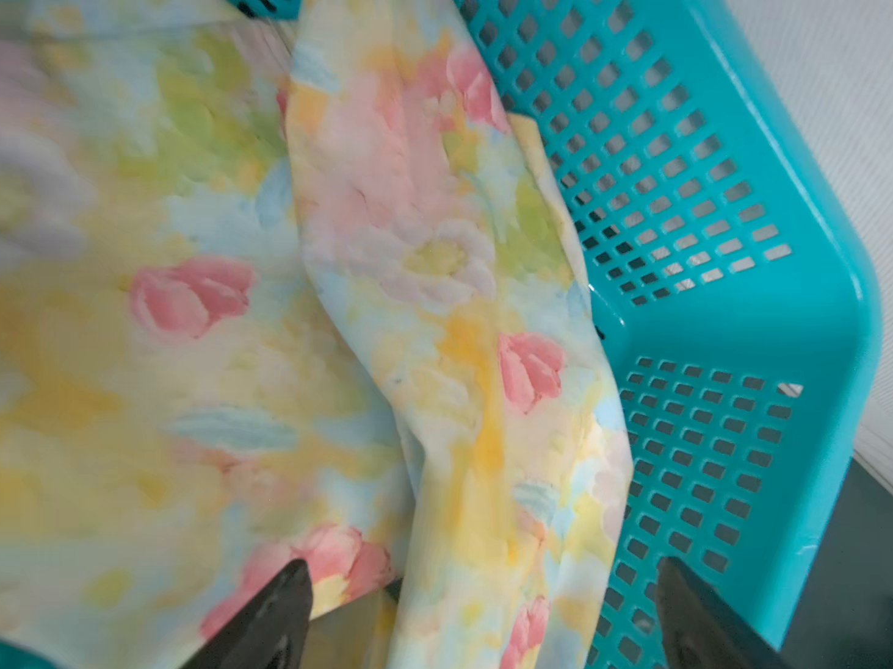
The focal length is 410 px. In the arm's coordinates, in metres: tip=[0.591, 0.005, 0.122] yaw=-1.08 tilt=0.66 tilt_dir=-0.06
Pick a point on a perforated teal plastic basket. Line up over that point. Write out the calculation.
Perforated teal plastic basket: pixel (727, 412)
Going straight down, the gripper lands at: (463, 570)
Error right in the picture ~ 0.125 m
Error up in the picture ~ 0.034 m
Picture right, in the arm's axes = (cos(yaw), sin(yaw)) = (cos(-1.08), sin(-1.08)) = (0.471, -0.882)
Picture up, in the arm's axes = (-sin(yaw), cos(yaw)) = (0.882, 0.471)
Move = error right * picture right + error up * picture up = 0.125 * (0.471, -0.882) + 0.034 * (0.882, 0.471) = (0.089, -0.094) m
Goal = tip + move = (0.591, 0.005) + (0.089, -0.094) = (0.680, -0.089) m
Length of the move = sqrt(0.089**2 + (-0.094)**2) = 0.129 m
Lined up already (within 0.02 m)? 0.129 >= 0.02, so no
